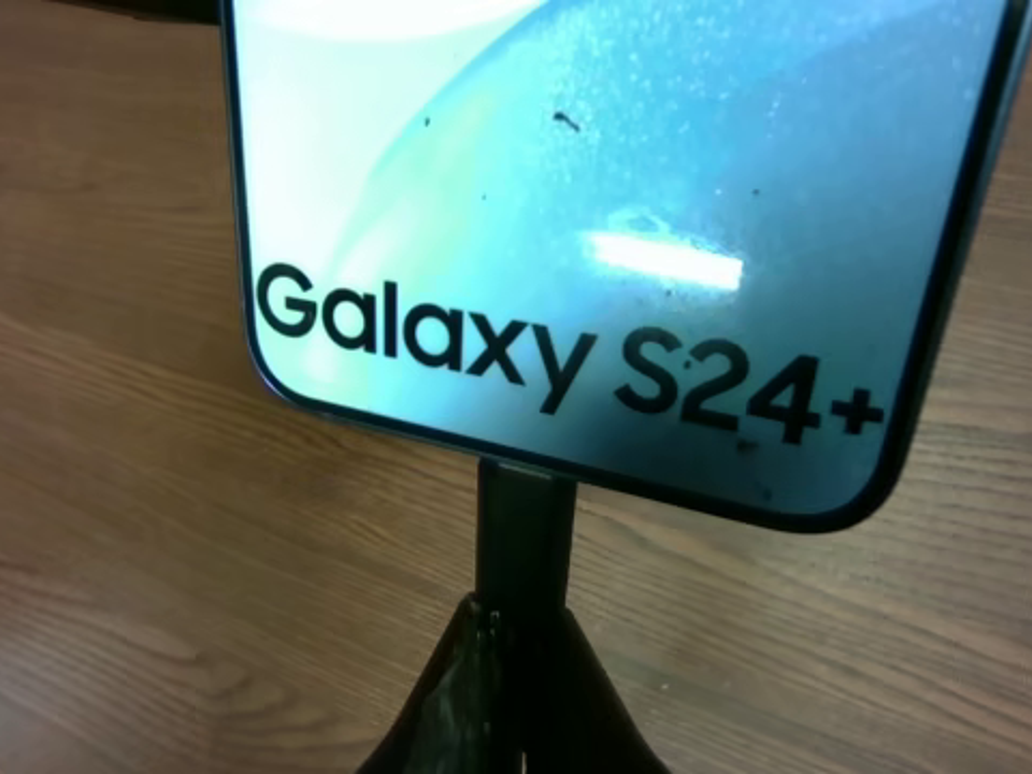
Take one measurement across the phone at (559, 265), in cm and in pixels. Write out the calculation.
Real span: about 6.8 cm
Endpoints: (241, 265), (959, 265)
Span in pixels = 959 - 241 = 718 px
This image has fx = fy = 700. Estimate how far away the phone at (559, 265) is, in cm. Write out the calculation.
Depth = focal length * real span / span in pixels = 700 * 6.8 / 718 = 6.6 cm
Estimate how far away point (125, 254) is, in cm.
53.1
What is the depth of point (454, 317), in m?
0.07
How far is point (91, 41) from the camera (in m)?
0.60
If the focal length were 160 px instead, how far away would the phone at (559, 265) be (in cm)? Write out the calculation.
Depth = focal length * real span / span in pixels = 160 * 6.8 / 718 = 1.5 cm
